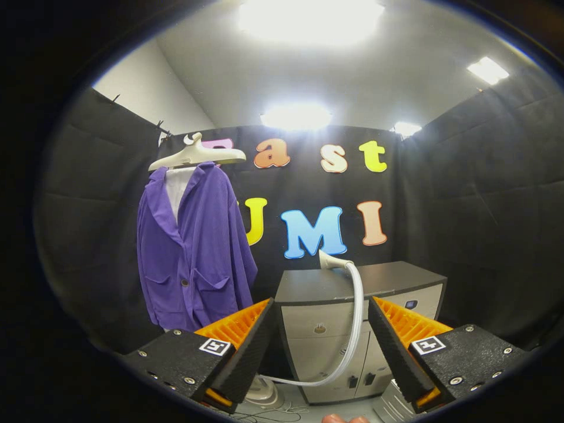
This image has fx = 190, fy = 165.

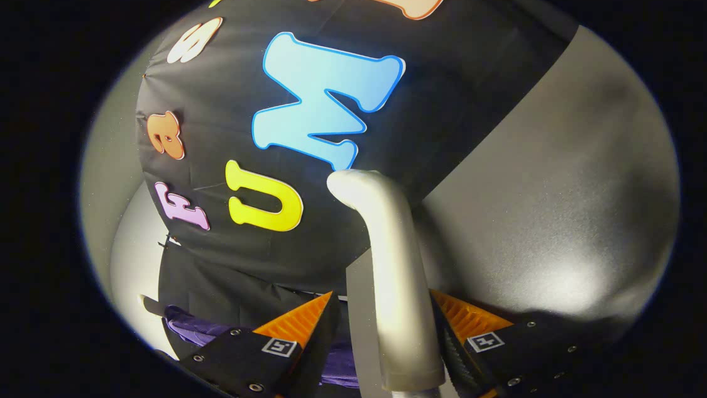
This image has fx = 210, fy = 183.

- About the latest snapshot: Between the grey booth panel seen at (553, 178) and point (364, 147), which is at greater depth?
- Point (364, 147).
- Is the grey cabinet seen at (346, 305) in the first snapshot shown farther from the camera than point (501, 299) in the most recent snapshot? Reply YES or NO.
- YES.
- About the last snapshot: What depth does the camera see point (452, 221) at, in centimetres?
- 16.7 centimetres.
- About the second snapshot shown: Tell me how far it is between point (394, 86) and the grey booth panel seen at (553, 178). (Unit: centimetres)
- 40.0 centimetres.
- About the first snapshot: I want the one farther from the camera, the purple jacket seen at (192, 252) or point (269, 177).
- Point (269, 177).
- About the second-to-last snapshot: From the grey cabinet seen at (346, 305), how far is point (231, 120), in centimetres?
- 441.4 centimetres.
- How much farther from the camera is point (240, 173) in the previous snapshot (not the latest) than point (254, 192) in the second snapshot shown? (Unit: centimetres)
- 54.8 centimetres.
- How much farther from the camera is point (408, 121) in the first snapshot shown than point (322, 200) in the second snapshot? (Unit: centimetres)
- 226.9 centimetres.
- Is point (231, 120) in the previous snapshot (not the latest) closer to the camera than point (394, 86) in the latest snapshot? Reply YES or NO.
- NO.
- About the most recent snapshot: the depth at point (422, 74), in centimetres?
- 34.8 centimetres.
